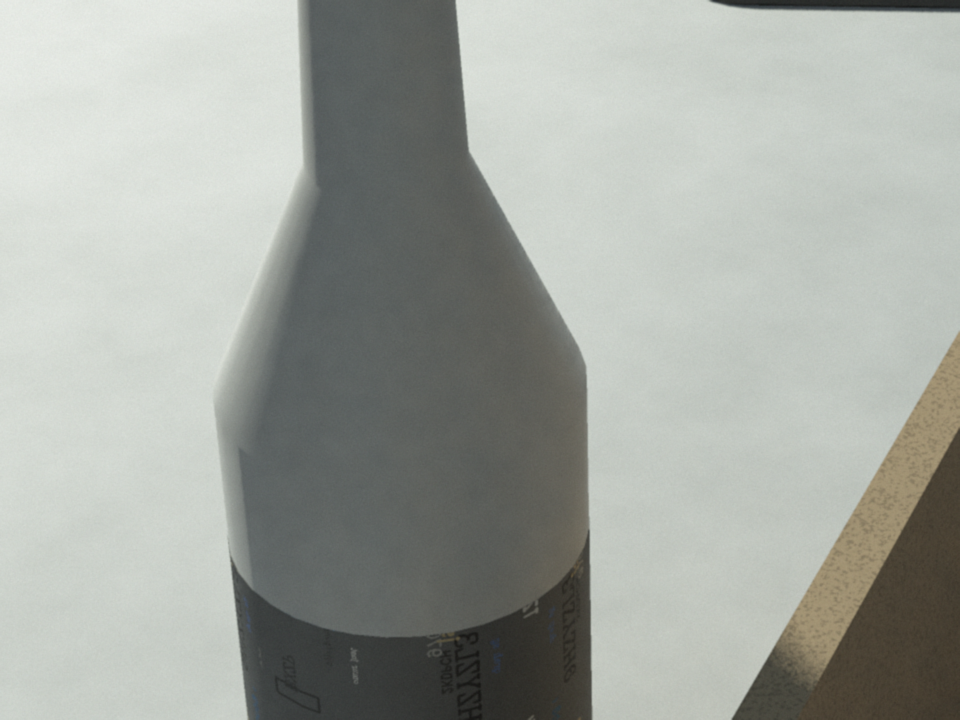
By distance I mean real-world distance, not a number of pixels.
As the crow flies, the point at [423, 92] to the point at [212, 358] is 41.0 cm.
In terms of distance to the camera, between the point at [423, 92] and the point at [675, 596] the larger belongs to the point at [675, 596].
Going straight from the point at [318, 527] to the point at [675, 596] covers 27.4 cm.
